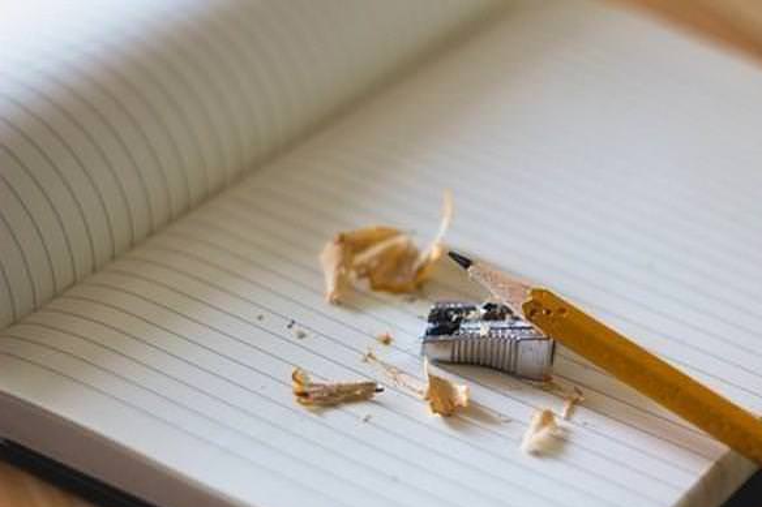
Prompt: how long is the metal pencil sharpener at 487,339
[centimetres] Leave out the unit.
Response: 2.4

Prompt: Tell me how far into the scene the metal pencil sharpener at 487,339 sits, measured from the camera. [centimetres] Leave out the unit.
Response: 42.6

Prompt: Give me the range from the camera to the shaving fragment at 381,258. [centimetres] Leave out the unit.
Response: 45.4

